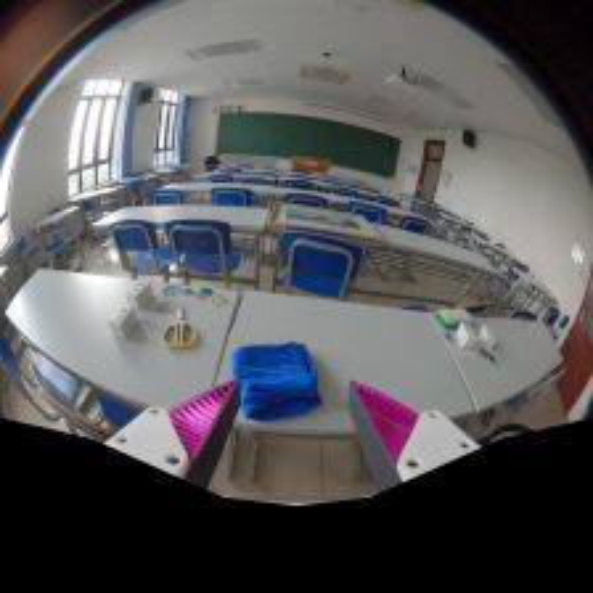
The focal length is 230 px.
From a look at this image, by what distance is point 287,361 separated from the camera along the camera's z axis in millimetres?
442

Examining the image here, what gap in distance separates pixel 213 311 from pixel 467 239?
501.1 cm

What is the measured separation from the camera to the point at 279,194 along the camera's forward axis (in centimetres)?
201.5

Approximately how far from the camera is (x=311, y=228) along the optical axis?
1.19 m

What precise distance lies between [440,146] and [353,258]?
21.403ft

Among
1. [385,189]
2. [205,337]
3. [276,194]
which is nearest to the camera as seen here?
[205,337]

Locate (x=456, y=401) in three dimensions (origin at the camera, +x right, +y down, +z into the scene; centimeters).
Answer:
(38.4, 25.4, 41.1)

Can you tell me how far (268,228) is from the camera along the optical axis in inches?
45.01

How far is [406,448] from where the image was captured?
6.9 centimetres

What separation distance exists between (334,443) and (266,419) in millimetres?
887

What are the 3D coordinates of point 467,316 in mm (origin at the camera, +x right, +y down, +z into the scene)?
(606, 74, 657)

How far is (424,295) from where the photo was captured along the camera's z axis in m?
2.39

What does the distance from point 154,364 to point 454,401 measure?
679 millimetres

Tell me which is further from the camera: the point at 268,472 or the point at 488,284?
the point at 488,284

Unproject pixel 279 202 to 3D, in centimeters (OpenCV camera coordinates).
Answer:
(-12.2, -64.9, 152.5)

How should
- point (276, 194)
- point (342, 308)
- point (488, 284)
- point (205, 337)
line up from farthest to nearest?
1. point (488, 284)
2. point (276, 194)
3. point (342, 308)
4. point (205, 337)

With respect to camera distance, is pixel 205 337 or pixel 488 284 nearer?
pixel 205 337

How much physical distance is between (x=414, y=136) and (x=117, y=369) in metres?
8.75

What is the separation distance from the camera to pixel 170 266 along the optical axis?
1374 millimetres

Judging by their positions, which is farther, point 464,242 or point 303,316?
point 464,242

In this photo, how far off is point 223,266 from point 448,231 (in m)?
4.87

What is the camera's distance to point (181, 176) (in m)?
4.21

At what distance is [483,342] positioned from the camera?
1.882 feet
